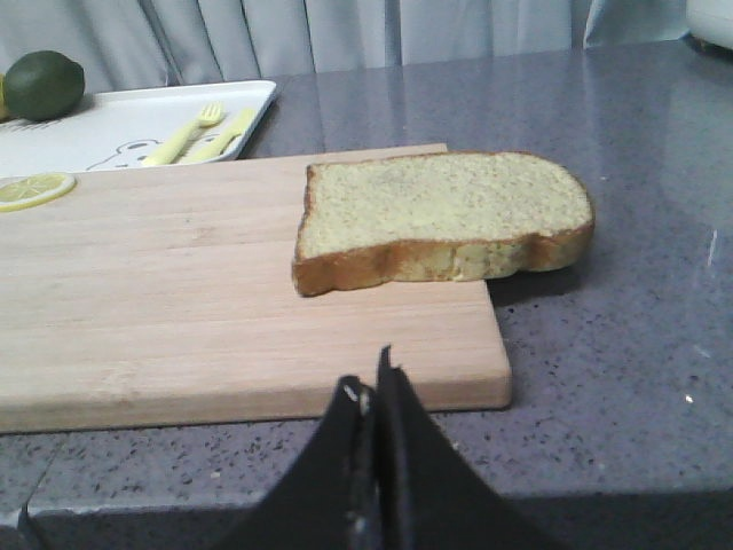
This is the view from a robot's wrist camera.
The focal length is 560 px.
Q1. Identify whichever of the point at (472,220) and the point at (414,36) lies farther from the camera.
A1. the point at (414,36)

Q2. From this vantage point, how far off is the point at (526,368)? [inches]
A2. about 9 in

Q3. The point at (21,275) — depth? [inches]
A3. about 11 in

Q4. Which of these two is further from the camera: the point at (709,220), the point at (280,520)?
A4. the point at (709,220)

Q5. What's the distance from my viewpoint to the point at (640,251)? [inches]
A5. about 11 in

